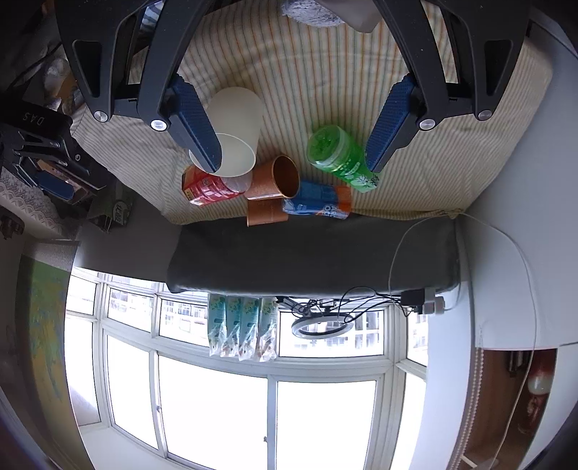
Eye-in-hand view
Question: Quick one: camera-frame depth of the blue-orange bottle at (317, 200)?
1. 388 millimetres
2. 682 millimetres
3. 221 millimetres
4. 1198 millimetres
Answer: 1

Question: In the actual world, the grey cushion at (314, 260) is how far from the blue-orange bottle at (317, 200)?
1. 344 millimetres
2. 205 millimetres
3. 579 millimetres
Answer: 2

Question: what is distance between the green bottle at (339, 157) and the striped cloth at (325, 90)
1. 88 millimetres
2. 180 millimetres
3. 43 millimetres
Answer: 1

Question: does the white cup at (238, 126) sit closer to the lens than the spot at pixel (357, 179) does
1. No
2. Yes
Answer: 2

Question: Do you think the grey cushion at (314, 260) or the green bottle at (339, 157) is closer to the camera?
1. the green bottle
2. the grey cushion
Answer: 1

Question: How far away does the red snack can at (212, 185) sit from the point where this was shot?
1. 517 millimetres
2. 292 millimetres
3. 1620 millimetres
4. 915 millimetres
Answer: 2

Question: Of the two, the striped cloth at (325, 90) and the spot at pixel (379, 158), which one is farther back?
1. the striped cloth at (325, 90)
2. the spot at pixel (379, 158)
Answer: 1

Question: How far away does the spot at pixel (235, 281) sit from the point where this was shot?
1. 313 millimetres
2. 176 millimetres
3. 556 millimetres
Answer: 3

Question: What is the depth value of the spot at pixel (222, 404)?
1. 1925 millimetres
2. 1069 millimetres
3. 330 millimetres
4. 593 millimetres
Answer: 2

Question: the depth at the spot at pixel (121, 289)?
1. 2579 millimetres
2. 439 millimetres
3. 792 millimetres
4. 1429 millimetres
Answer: 4

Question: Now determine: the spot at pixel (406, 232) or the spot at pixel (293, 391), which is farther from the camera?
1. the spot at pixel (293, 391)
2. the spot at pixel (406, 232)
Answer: 1

